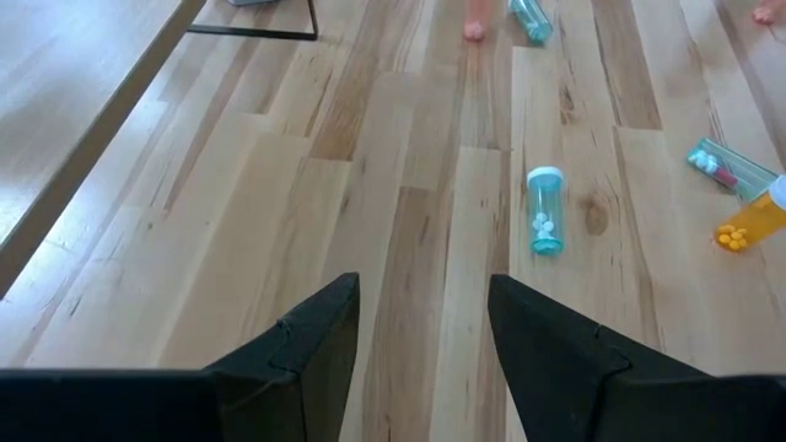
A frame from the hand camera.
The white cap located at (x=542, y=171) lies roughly 22.1 cm from the fingertips.
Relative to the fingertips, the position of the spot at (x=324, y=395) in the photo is lower.
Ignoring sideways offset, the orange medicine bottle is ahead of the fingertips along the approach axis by 15.3 cm.
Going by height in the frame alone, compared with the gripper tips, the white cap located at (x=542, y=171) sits higher.
